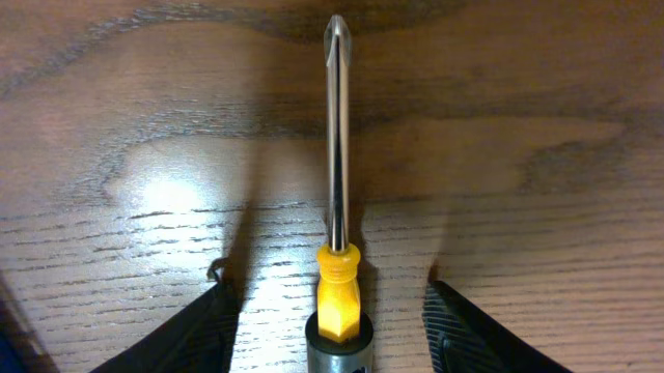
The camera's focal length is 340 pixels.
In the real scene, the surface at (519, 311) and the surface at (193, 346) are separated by 91 mm, point to point.
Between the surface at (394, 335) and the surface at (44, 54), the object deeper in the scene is the surface at (394, 335).
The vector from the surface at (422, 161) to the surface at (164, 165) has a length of 62 mm.
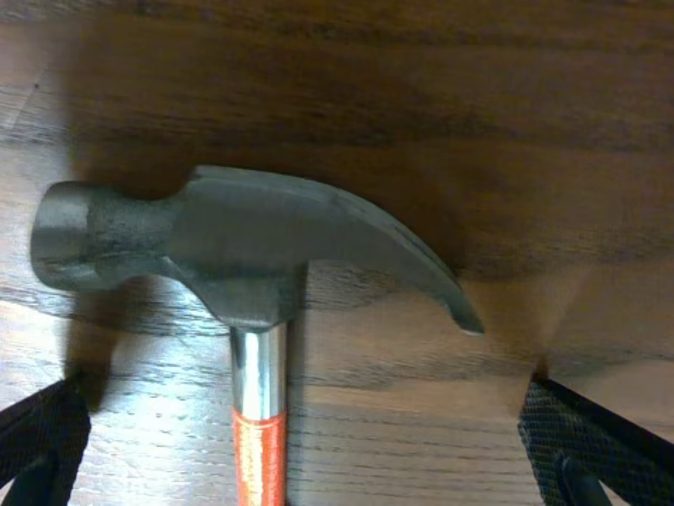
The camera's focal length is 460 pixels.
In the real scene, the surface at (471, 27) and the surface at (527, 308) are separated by 51 mm, point to point.
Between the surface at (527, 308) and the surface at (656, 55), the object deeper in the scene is the surface at (527, 308).
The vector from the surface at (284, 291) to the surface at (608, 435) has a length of 55 mm.
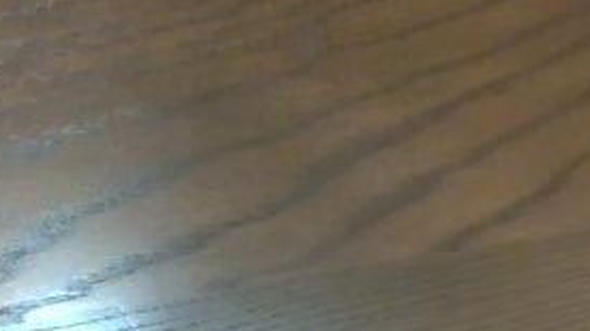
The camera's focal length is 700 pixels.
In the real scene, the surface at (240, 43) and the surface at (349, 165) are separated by 53 mm, point to point.
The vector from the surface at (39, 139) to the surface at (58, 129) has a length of 7 mm.
